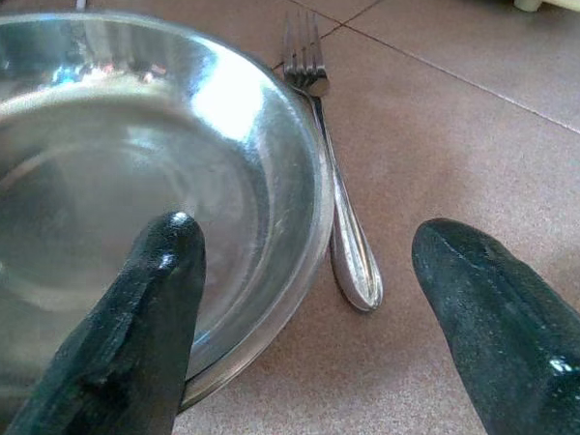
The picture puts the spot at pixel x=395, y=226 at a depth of 17.1cm.
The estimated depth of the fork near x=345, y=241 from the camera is 15.8cm.
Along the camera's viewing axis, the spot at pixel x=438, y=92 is 23.4cm out.
